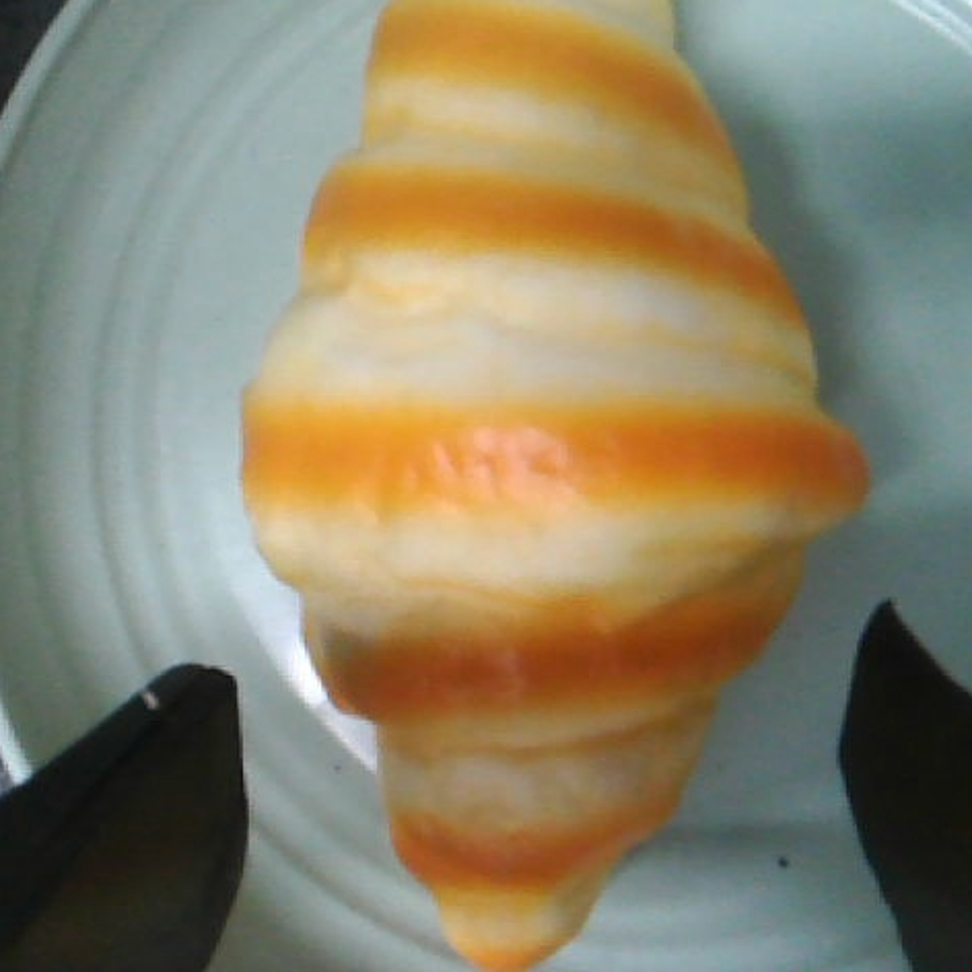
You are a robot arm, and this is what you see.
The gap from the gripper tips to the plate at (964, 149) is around 10.9 centimetres.
